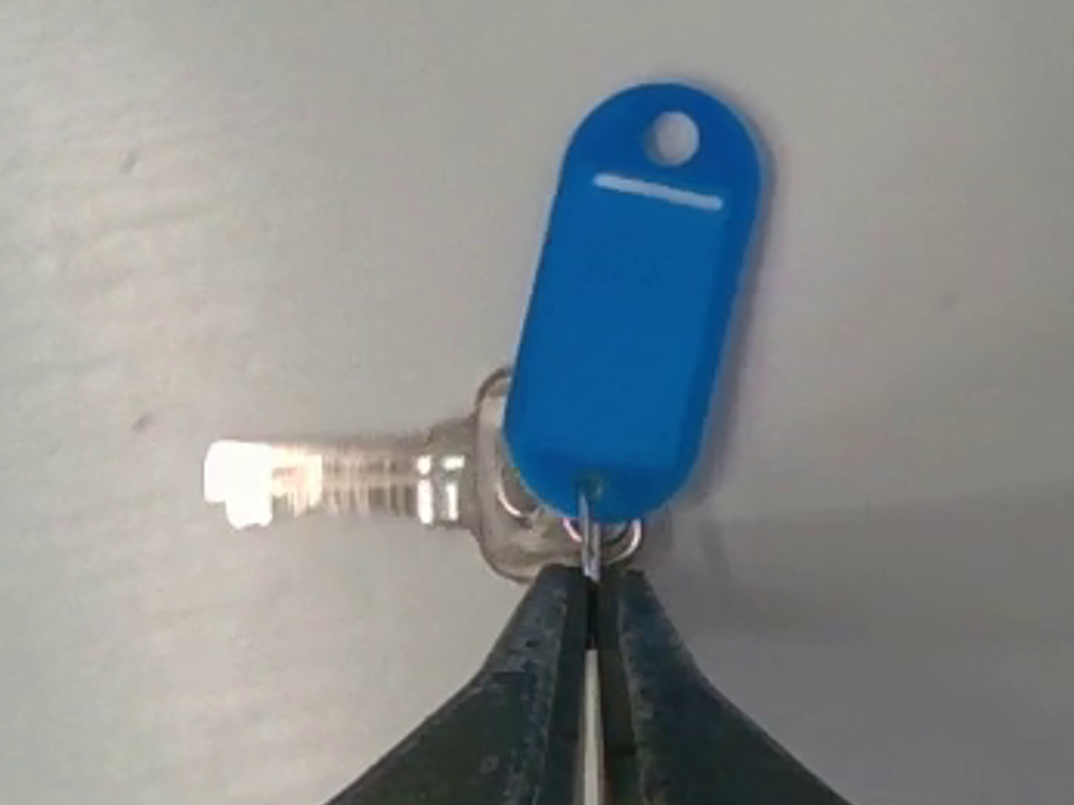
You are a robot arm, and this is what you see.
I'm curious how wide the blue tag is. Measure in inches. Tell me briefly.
Around 0.8 inches, I'd say.
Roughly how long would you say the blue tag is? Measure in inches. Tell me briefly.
I'd say 1.8 inches.
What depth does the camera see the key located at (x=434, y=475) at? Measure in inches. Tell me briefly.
The depth is 6.2 inches.
